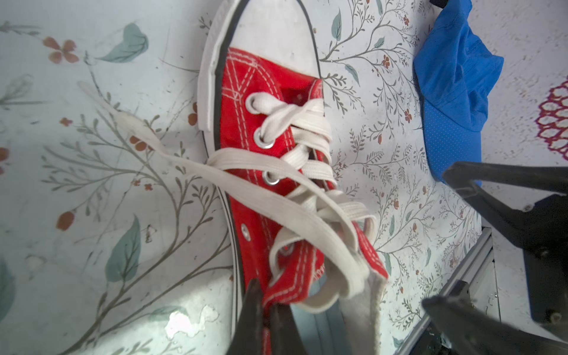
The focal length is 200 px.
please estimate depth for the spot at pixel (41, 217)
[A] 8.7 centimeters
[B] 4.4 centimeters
[A] 8.7 centimeters
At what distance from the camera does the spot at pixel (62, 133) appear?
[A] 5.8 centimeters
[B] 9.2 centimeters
[B] 9.2 centimeters
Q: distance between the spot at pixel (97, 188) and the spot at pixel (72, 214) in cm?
1.4 centimeters
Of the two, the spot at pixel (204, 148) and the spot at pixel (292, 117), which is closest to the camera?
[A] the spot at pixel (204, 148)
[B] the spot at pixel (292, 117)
[B] the spot at pixel (292, 117)
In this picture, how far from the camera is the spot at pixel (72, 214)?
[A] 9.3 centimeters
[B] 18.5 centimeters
[A] 9.3 centimeters
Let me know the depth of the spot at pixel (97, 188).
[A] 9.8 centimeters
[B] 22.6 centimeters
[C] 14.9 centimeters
[A] 9.8 centimeters
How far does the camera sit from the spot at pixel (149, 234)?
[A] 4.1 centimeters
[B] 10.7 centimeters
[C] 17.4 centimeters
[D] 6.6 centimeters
[B] 10.7 centimeters
